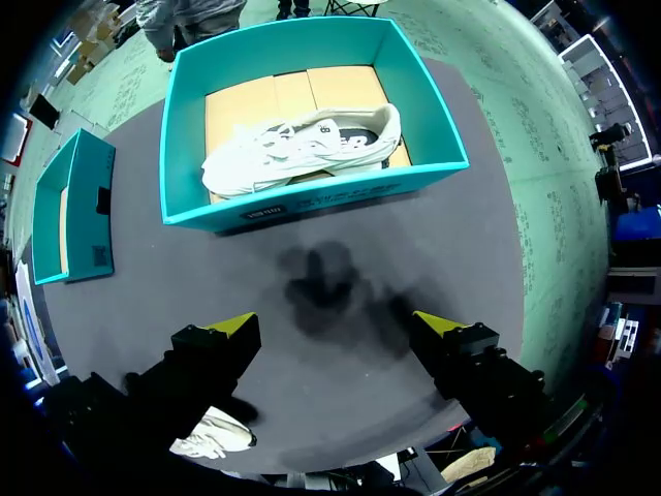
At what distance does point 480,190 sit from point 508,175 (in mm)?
1509

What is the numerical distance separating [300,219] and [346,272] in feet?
0.363

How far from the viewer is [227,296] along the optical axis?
1.051 feet

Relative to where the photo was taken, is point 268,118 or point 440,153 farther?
point 268,118

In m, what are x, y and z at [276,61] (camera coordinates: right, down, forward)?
(-0.108, -0.323, 0.293)

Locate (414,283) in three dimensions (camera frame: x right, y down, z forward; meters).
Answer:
(0.138, 0.079, 0.357)

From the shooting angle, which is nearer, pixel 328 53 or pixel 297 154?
pixel 297 154

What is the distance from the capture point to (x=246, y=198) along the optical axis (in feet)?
0.637

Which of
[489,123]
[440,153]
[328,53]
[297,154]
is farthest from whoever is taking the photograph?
[489,123]

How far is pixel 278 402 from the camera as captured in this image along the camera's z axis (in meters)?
0.318

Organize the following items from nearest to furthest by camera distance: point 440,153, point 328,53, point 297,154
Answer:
point 297,154, point 440,153, point 328,53

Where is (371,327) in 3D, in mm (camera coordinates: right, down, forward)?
(61, 150, 345)

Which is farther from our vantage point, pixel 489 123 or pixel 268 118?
pixel 489 123

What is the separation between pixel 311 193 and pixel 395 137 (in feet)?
0.426

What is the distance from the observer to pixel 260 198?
19.6 centimetres

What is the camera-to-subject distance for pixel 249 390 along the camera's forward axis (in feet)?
1.029

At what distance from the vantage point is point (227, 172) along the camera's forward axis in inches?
10.12

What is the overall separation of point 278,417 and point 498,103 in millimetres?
2584

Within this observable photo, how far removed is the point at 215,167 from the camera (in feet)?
0.848

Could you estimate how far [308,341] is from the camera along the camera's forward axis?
33.2 cm

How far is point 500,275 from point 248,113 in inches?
24.17

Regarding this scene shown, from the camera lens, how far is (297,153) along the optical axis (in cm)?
23.9

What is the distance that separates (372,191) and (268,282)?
0.209m
